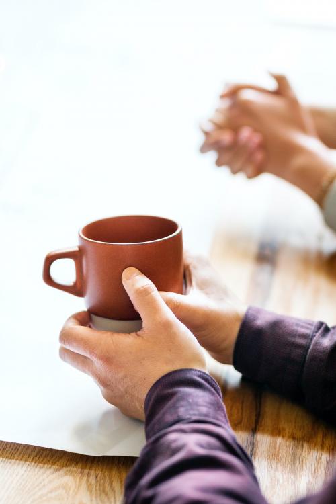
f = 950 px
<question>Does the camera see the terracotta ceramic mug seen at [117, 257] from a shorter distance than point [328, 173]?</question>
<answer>yes</answer>
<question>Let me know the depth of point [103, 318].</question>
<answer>I'd estimate 78.8 cm.</answer>
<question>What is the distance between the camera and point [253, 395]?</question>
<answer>Approximately 81.6 cm.</answer>
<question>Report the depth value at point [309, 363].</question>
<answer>It's 79.5 cm away.</answer>
